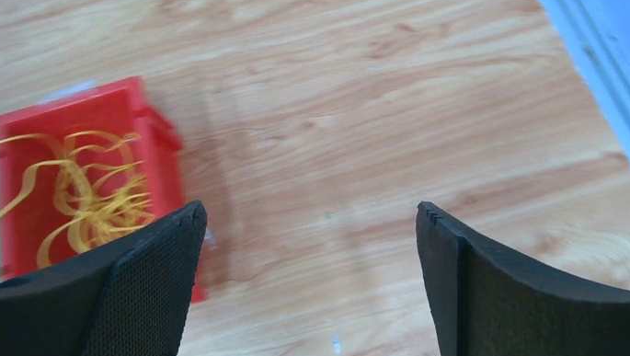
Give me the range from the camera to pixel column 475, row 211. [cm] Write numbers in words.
Thirty-four centimetres
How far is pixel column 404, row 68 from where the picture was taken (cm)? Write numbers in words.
Thirty-eight centimetres
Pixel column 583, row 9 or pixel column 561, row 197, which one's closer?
Pixel column 561, row 197
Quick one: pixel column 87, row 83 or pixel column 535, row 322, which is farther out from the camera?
Pixel column 87, row 83
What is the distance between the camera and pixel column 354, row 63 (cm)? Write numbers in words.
Thirty-nine centimetres
